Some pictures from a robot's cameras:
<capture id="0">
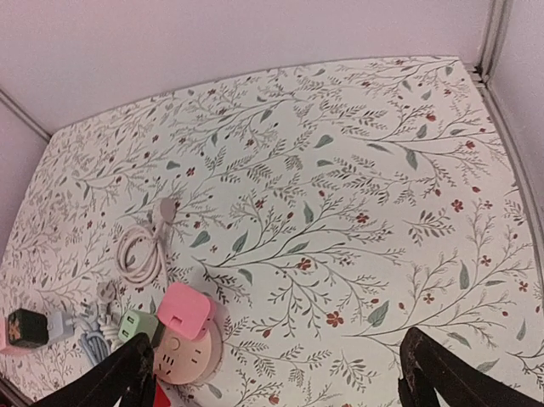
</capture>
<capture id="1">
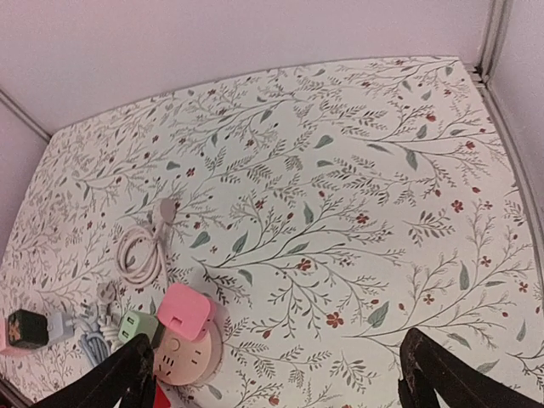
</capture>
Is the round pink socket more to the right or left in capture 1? Left
